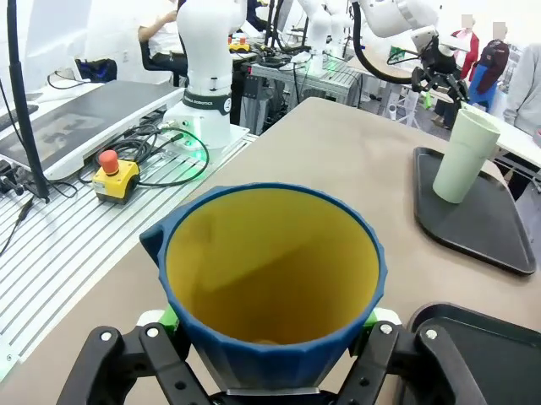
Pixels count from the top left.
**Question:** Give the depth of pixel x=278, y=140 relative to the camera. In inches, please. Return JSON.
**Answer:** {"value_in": 23.1}

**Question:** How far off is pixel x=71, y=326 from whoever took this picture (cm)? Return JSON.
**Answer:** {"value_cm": 23.8}

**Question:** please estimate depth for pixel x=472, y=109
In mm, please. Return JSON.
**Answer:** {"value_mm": 1331}

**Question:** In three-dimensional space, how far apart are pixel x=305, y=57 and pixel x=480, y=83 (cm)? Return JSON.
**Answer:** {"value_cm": 256.1}

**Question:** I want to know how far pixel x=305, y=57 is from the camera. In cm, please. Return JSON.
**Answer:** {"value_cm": 160.5}

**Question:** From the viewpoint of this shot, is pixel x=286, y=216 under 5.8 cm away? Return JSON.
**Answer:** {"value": false}

